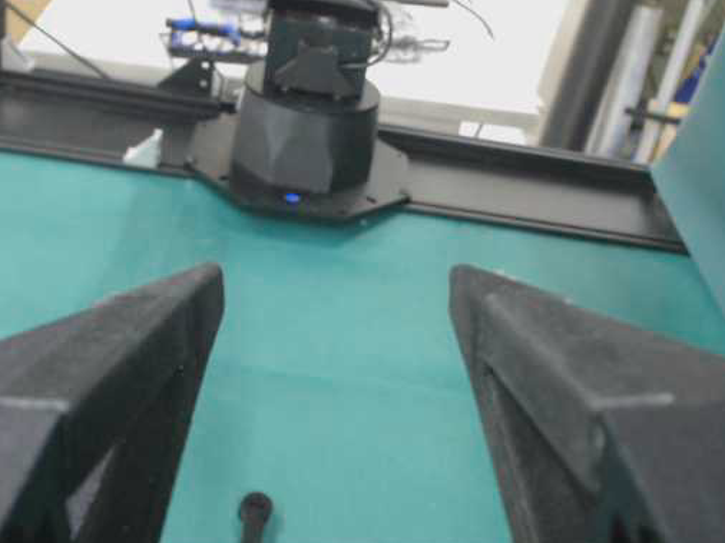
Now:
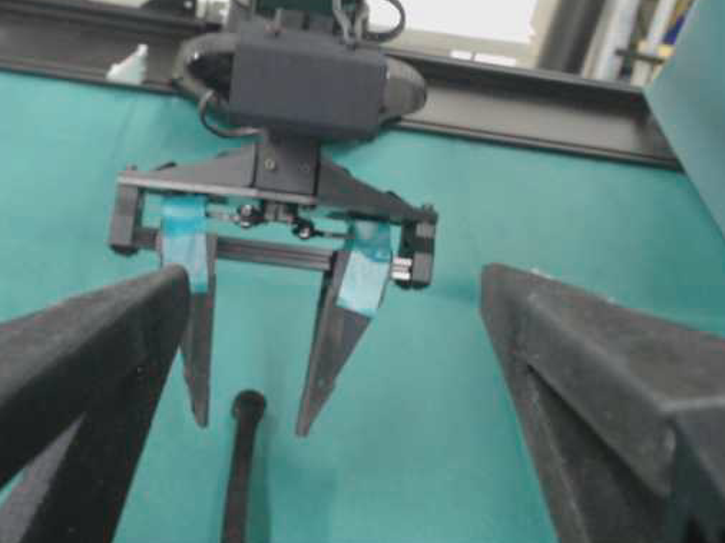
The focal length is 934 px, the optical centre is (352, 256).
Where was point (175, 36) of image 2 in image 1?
[190, 117]
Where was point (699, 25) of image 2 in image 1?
[703, 109]
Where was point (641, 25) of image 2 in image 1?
[651, 82]
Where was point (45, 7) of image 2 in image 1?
[64, 87]
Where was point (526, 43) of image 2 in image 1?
[533, 114]
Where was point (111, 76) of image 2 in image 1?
[127, 160]
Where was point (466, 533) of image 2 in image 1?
out of view
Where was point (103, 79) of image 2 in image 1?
[120, 162]
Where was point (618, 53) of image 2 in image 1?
[628, 112]
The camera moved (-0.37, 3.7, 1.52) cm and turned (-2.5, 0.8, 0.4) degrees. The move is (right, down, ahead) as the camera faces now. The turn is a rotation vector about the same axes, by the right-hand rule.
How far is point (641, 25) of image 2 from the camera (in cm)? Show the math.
Match in image 1: (651, 82)
Lens distortion: small
Without the rotation = (651, 82) rotated by (2.5, -0.8, -0.4) degrees = (638, 38)
Disparity in y = 38 - 25 = 13 px
Pixels from centre = 38 - 256 = -218 px
Depth = (focal length · move down - pixels from centre · move ahead) / disparity = (934 · 3.7 - (-218) · 1.52) / 13 = (3455.8 - (-331.36)) / 13 = 3787.16 / 13 = 291.3 cm
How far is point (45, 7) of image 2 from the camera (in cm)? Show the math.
Match in image 1: (64, 87)
Lens distortion: small
Without the rotation = (64, 87) rotated by (2.5, -0.8, -0.4) degrees = (46, 46)
Disparity in y = 46 - 7 = 39 px
Pixels from centre = 46 - 256 = -210 px
Depth = (focal length · move down - pixels from centre · move ahead) / disparity = (934 · 3.7 - (-210) · 1.52) / 39 = (3455.8 - (-319.2)) / 39 = 3775 / 39 = 96.8 cm
